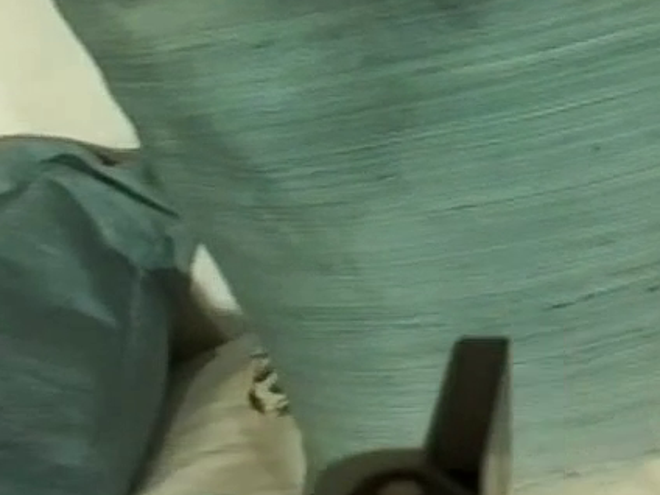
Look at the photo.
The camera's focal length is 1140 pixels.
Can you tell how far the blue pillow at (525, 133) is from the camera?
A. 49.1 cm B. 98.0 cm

A

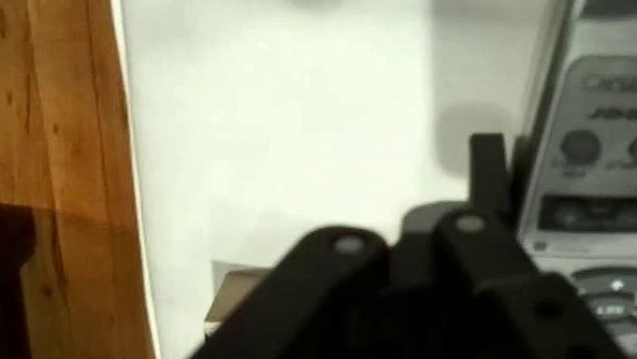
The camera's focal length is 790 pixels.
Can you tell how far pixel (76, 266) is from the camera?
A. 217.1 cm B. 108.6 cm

B

